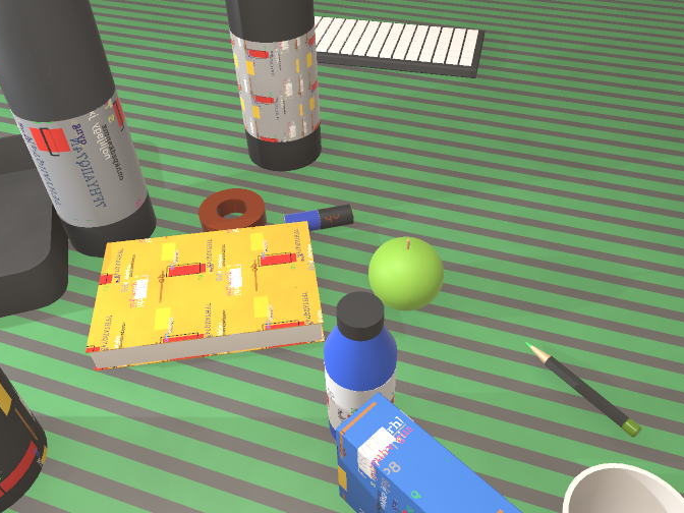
The camera's distance to the bottle @ (358, 357) comes out to 38.6 cm.
The camera's distance to the spot at (672, 31) comes out to 95.0 cm.
The camera's distance to the spot at (304, 44) comes out to 61.9 cm.
The camera's distance to the book @ (205, 296) comes out to 53.6 cm.
The camera's distance to the spot at (661, 344) comes out to 51.9 cm.
The camera's distance to the keyboard @ (398, 46) comes out to 89.5 cm.
From the viewpoint of this photo, the spot at (233, 242) is 58.5 cm away.
